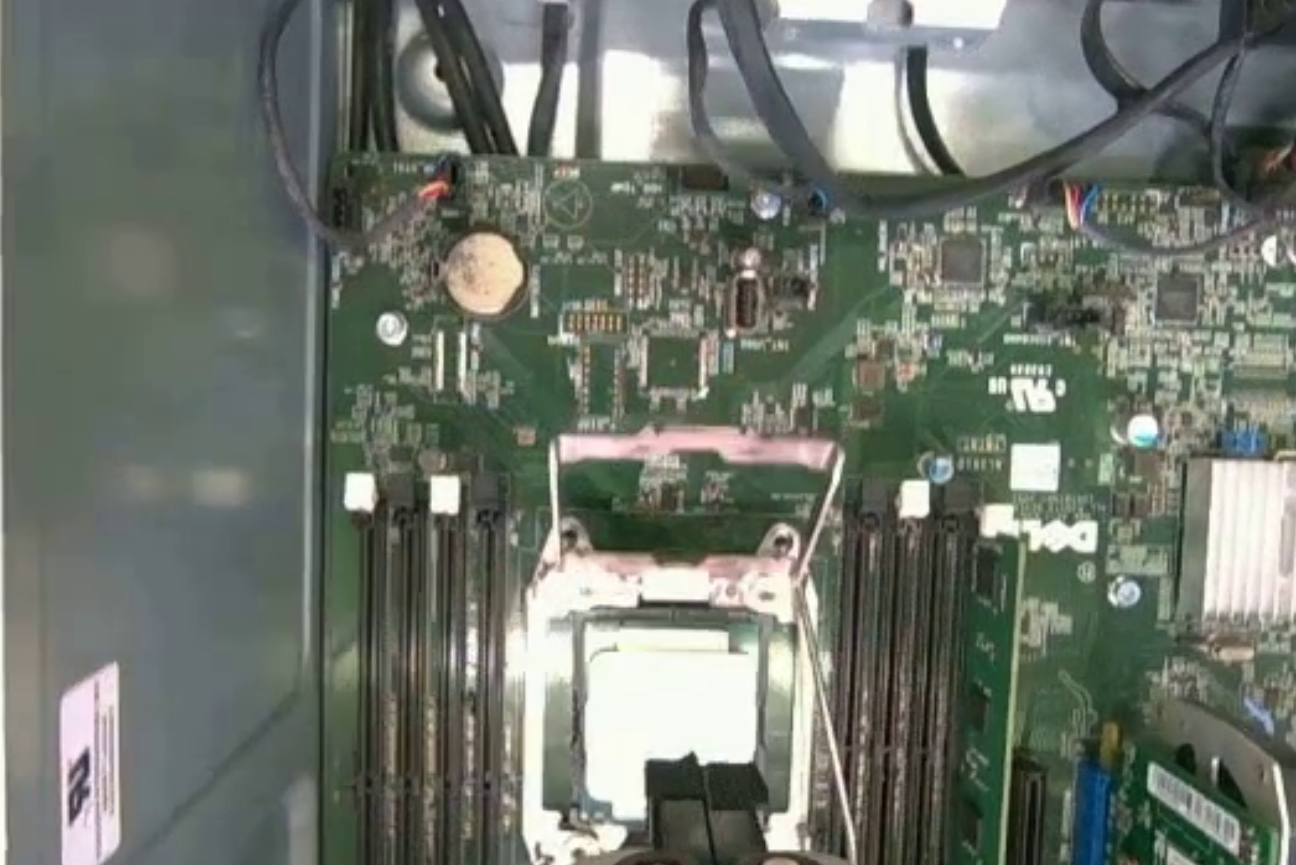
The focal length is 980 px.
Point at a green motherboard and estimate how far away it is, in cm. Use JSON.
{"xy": [1076, 425], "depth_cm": 26.0}
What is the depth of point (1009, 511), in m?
0.24
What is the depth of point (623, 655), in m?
0.25
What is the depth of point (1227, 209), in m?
0.26
